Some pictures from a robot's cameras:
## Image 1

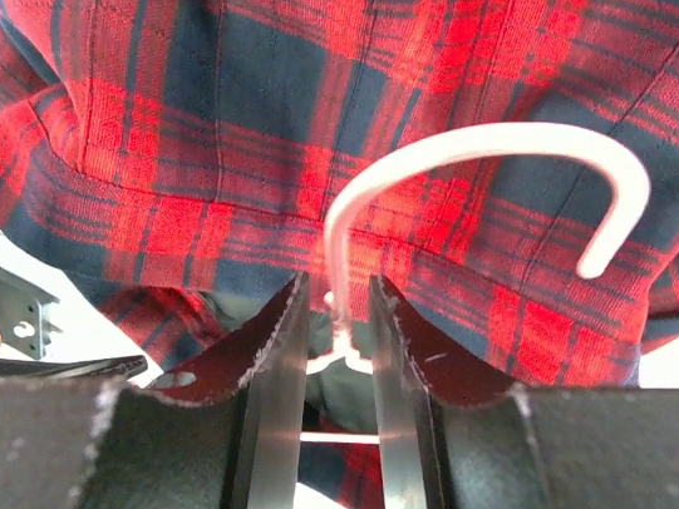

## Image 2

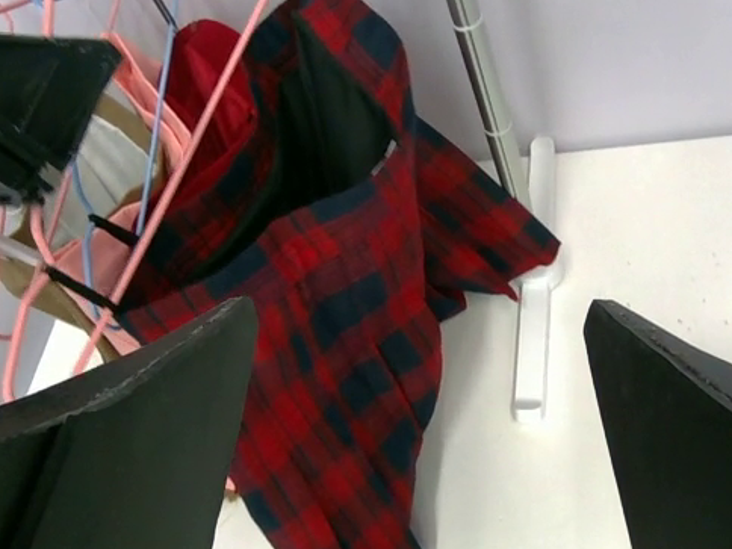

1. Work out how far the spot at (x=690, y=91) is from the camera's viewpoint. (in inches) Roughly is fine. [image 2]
25
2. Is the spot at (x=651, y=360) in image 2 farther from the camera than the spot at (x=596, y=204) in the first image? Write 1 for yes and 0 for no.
0
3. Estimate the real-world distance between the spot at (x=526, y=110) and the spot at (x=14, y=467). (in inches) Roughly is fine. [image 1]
6
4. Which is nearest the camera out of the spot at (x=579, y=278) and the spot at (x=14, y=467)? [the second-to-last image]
spot at (x=14, y=467)
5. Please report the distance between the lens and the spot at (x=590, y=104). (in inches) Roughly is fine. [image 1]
5
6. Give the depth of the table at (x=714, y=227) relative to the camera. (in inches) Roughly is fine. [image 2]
26
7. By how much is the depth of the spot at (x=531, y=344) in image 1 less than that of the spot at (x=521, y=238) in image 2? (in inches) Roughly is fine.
17
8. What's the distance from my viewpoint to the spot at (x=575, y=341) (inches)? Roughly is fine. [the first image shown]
6
